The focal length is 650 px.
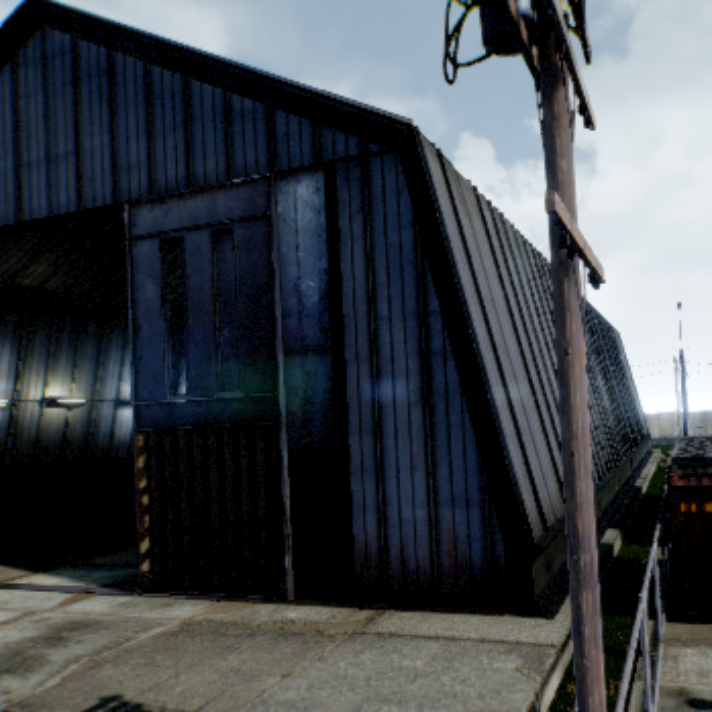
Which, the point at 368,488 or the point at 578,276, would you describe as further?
the point at 368,488

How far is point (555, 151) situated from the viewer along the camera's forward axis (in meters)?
4.66

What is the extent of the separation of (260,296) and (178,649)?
26.9 feet

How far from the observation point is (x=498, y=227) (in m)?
20.6

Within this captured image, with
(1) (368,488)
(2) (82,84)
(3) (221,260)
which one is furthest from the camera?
(2) (82,84)

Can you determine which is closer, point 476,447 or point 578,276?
point 578,276

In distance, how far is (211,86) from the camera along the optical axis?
718 inches

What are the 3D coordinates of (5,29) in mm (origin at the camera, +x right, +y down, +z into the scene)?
(-9996, -9462, 21543)

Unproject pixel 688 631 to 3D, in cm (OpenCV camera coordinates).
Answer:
(701, 583, 1258)

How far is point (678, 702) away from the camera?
958 centimetres

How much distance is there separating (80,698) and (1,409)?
24.6 meters

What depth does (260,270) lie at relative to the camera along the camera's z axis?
17.0 m

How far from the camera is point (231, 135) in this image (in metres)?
17.8

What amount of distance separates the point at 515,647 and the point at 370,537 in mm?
4715

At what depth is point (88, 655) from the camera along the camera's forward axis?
531 inches

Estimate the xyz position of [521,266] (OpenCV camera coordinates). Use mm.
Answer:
(5776, -3071, 22103)

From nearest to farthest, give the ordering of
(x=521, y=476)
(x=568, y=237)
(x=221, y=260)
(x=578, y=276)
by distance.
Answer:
(x=568, y=237)
(x=578, y=276)
(x=521, y=476)
(x=221, y=260)

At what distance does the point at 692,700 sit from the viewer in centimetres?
959

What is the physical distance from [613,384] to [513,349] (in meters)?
23.8

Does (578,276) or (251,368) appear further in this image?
(251,368)

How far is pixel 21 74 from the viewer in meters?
21.6

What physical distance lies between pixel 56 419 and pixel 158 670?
25.8 meters

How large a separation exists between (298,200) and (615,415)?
24.1 meters
